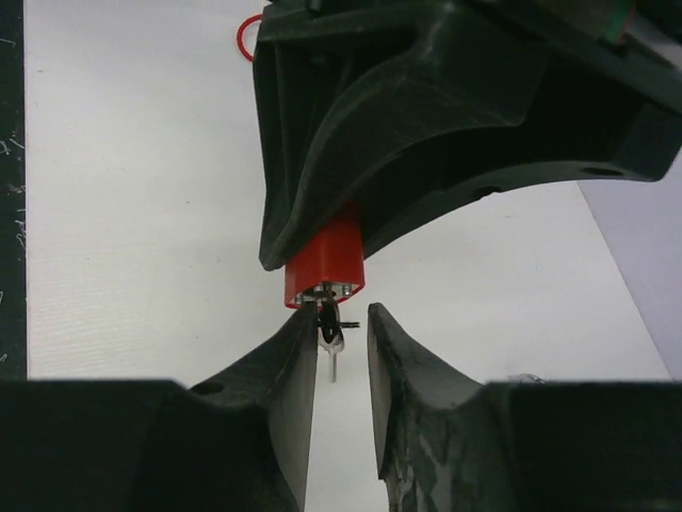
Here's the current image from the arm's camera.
What is the true 3D distance from pixel <571, 410> to pixel <129, 78>? Approx. 451 mm.
What depth would a depth sensor at the camera report for pixel <342, 480>? Approx. 322 mm.
Could you check if pixel <628, 52> is closer to the camera than 110 mm? Yep.
At what distance from the camera does pixel <84, 202> appear? Approx. 323 mm.
Out of pixel <391, 153> and pixel <571, 410>, which one is the farther away? Pixel <391, 153>.
please estimate depth for pixel <129, 78> Approx. 383 mm.
